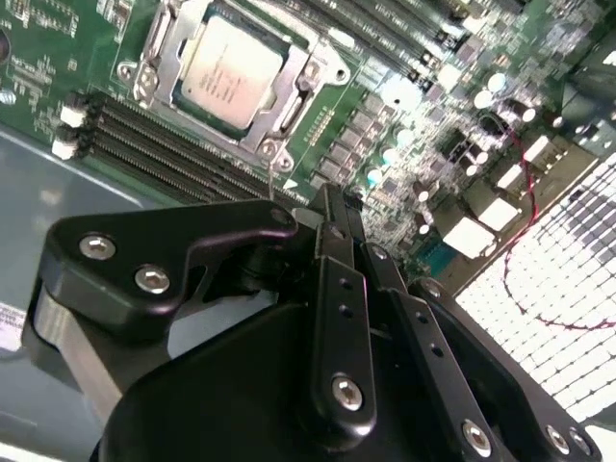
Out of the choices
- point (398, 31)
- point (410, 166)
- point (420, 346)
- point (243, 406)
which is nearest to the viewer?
point (243, 406)

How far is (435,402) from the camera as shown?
7.0 centimetres

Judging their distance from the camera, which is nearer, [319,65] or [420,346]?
[420,346]

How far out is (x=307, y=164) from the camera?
0.215 metres

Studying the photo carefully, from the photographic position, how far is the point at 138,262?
0.238 feet

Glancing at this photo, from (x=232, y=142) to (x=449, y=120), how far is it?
0.116 metres

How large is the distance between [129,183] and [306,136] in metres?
0.109

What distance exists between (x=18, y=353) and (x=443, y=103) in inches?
8.36

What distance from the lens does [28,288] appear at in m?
0.151

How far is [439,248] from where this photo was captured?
0.761 feet

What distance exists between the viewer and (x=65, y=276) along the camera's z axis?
0.215 ft

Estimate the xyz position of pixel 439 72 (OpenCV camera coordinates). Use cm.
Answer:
(6.0, -7.1, 17.1)

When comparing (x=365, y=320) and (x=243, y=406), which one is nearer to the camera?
(x=243, y=406)

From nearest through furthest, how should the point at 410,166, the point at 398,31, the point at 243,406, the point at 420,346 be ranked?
the point at 243,406 < the point at 420,346 < the point at 398,31 < the point at 410,166

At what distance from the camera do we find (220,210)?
100 mm

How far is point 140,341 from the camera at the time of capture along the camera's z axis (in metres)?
0.070

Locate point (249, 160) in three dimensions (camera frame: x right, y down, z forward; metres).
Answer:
(-0.032, -0.039, 0.214)

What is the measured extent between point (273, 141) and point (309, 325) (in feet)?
0.467

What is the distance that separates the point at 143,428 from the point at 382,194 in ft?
0.624

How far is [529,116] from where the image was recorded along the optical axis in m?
0.186

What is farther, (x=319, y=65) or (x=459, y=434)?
(x=319, y=65)

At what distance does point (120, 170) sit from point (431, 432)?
0.213 metres

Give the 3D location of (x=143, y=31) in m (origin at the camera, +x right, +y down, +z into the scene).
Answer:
(-0.079, -0.096, 0.184)
